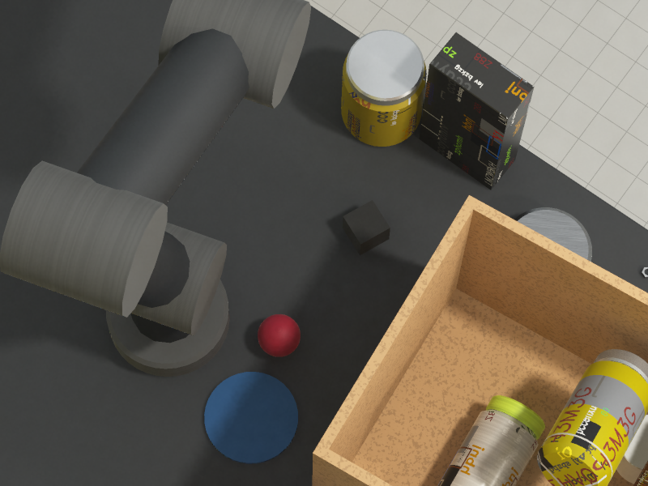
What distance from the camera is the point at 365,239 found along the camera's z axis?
6.413 ft

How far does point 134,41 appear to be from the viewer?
2.055 metres

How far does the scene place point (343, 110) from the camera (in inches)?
78.89

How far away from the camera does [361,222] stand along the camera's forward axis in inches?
77.18

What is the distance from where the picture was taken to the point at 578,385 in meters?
1.794

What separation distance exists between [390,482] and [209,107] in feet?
1.645

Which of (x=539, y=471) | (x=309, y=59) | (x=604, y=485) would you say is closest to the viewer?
(x=604, y=485)

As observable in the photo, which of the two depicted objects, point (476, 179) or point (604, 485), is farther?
point (476, 179)

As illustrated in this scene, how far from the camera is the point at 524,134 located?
2994 millimetres

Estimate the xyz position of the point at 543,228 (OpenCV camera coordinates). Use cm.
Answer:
(20.6, -1.3, 195.7)

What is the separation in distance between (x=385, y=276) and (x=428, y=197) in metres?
0.091

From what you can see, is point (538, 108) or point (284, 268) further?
point (538, 108)

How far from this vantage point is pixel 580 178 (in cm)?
297.3

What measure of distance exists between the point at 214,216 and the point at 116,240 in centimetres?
54.5

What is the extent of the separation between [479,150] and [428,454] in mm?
286

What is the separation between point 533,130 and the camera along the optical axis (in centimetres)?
299.6

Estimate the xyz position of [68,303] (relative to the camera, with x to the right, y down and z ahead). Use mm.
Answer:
(-241, 57, 1966)
